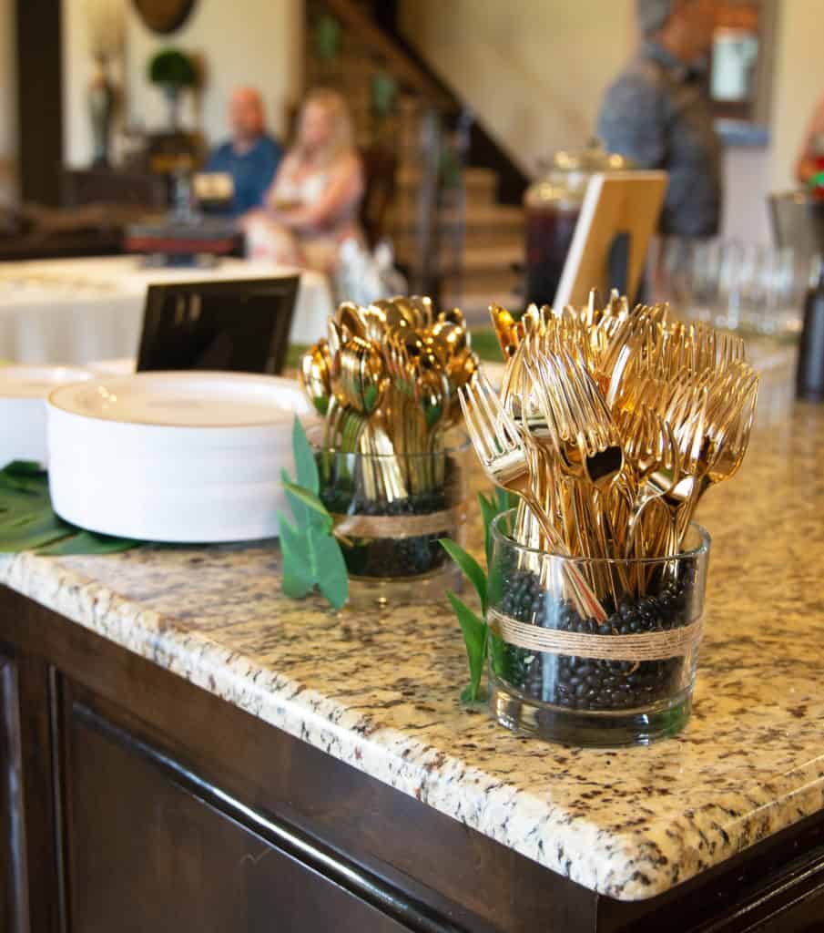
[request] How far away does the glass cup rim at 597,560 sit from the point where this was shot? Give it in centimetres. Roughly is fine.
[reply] It's about 116 centimetres away.
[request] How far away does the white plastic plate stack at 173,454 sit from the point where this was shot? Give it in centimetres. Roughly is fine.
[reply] It's about 146 centimetres away.
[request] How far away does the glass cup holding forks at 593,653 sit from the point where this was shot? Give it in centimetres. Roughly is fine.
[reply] It's about 116 centimetres away.
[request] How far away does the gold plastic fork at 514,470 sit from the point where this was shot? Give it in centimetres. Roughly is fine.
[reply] It's about 118 centimetres away.
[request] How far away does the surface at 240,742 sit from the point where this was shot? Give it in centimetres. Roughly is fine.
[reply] It's about 132 centimetres away.
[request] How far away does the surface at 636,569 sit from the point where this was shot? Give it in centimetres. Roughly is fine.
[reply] It's about 117 centimetres away.
